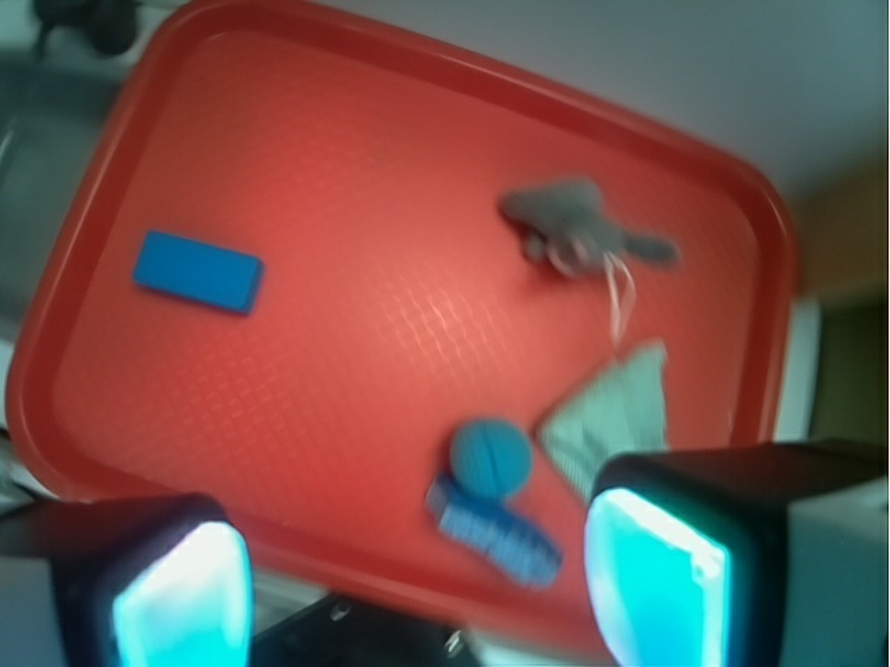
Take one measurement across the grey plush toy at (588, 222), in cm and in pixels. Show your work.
Actual size ≈ 5.0 cm
Edges: (583, 178), (594, 271)
Size in the image = √((594 − 583)² + (271 − 178)²) = 94 px
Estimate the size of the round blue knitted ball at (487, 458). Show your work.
Actual size ≈ 3.8 cm
Edges: (451, 458), (531, 458)
Size in the image = 531 − 451 = 80 px
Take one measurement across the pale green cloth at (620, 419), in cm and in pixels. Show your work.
Actual size ≈ 7.3 cm
Edges: (555, 465), (662, 391)
Size in the image = √((662 − 555)² + (465 − 391)²) = 130 px
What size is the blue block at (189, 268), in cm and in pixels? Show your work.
Actual size ≈ 6.2 cm
Edges: (139, 255), (258, 287)
Size in the image = √((258 − 139)² + (287 − 255)²) = 123 px
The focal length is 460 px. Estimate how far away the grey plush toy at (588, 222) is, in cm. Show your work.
Depth = focal length × actual size ÷ size in the image = 460 × 5.0 ÷ 94 = 24.5 cm
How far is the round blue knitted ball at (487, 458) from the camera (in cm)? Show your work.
Depth = focal length × actual size ÷ size in the image = 460 × 3.8 ÷ 80 = 21.9 cm
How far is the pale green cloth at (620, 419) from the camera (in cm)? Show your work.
Depth = focal length × actual size ÷ size in the image = 460 × 7.3 ÷ 130 = 25.8 cm
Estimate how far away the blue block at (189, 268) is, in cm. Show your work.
Depth = focal length × actual size ÷ size in the image = 460 × 6.2 ÷ 123 = 23.2 cm
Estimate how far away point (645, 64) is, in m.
0.271
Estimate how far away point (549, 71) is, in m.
0.266
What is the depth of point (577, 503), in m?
0.247
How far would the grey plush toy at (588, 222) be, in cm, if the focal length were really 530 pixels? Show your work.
Depth = focal length × actual size ÷ size in the image = 530 × 5.0 ÷ 94 = 28.2 cm
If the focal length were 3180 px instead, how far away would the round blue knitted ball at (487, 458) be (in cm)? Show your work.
Depth = focal length × actual size ÷ size in the image = 3180 × 3.8 ÷ 80 = 151.1 cm
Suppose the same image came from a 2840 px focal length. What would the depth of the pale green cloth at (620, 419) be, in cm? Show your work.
Depth = focal length × actual size ÷ size in the image = 2840 × 7.3 ÷ 130 = 159.5 cm
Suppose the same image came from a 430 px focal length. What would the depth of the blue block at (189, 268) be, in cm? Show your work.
Depth = focal length × actual size ÷ size in the image = 430 × 6.2 ÷ 123 = 21.7 cm
